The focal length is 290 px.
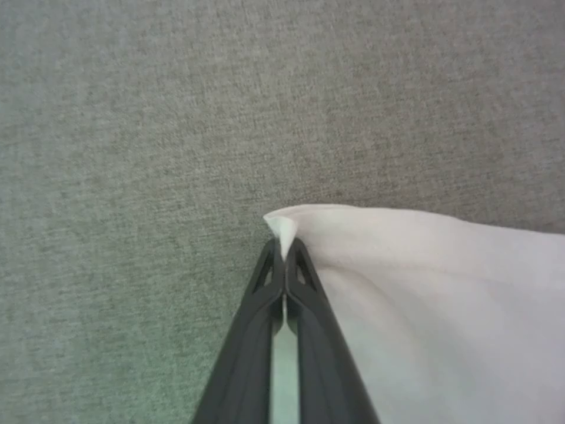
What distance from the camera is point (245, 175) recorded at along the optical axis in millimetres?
111

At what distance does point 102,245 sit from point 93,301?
0.069 feet

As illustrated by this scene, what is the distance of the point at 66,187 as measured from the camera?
11.4 centimetres

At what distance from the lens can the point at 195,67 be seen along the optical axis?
0.381 feet

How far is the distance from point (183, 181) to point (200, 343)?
6.0cm

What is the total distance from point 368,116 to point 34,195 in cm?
13.5

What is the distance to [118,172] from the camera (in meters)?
0.113

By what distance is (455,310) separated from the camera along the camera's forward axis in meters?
0.104

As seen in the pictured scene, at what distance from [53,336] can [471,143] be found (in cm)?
17.7

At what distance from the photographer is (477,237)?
0.347 ft

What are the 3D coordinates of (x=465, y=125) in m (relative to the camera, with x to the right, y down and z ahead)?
(0.072, -0.034, 0.109)

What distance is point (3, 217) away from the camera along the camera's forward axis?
115 mm

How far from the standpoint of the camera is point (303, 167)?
0.363 feet

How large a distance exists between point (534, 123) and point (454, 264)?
0.217ft

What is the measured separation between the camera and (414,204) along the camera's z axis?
0.355 feet

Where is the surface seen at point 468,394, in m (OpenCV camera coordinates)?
(0.067, 0.066, 0.101)

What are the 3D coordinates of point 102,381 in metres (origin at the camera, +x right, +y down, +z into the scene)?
(-0.067, 0.063, 0.109)

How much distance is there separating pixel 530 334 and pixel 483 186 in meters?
0.058
